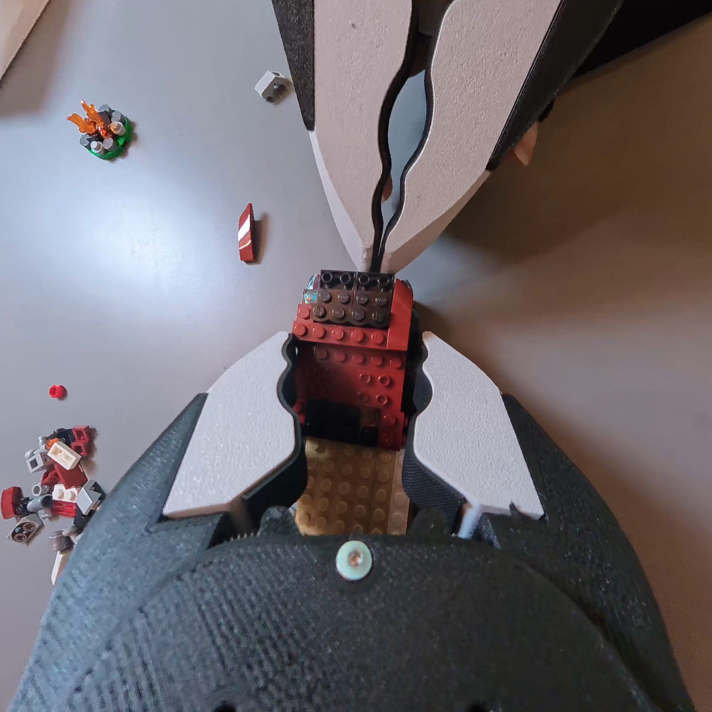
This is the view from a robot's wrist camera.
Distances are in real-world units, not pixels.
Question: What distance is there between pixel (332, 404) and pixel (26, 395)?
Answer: ~20.3 cm

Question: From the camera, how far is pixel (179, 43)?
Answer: ~19.5 cm

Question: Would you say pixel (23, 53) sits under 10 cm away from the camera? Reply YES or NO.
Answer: NO

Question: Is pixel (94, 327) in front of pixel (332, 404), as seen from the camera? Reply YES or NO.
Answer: NO

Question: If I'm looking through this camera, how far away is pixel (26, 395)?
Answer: ~18.6 cm

